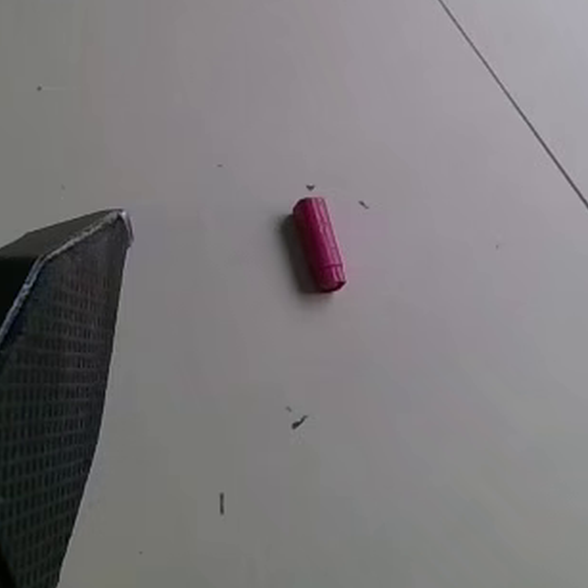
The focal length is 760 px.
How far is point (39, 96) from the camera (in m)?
0.245
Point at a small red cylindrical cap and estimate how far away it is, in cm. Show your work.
Pixel: (313, 219)
Opposite edges: (305, 198), (332, 290)
Apparent span = sqrt((332 - 305)^2 + (290 - 198)^2) = 96 px
Actual span: about 3.2 cm
Depth = focal length * actual span / apparent span = 760 * 3.2 / 96 = 25.3 cm
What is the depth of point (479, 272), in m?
0.267
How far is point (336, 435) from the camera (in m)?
0.216
